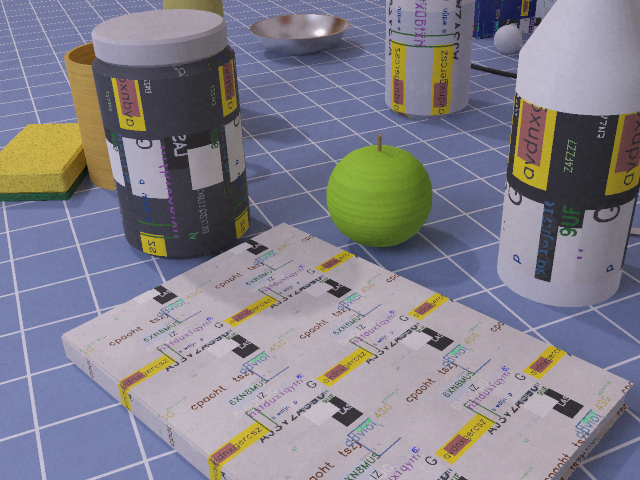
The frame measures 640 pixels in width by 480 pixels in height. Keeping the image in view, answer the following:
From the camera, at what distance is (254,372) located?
1.120 ft

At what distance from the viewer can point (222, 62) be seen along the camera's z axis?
414 millimetres

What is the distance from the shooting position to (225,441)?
0.997ft

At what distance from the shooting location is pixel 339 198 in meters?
0.437

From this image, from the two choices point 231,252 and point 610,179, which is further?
point 231,252

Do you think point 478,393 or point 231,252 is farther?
point 231,252

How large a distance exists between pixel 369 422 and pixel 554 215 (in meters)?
0.151

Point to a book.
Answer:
[341,374]

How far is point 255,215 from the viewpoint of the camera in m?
0.507

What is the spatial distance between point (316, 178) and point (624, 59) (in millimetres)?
265

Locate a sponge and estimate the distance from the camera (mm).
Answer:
(43,163), 538 mm

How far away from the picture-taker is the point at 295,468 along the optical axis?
290 mm

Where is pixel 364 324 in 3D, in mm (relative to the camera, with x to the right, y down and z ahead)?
(23, 43, 370)

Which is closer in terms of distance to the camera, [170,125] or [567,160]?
[567,160]

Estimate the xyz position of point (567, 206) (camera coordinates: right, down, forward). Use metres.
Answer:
(0.127, -0.017, 0.371)

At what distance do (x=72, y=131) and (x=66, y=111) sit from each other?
0.419 feet

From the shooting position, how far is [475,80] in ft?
2.439

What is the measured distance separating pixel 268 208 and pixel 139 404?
215 mm

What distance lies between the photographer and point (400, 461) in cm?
29.1
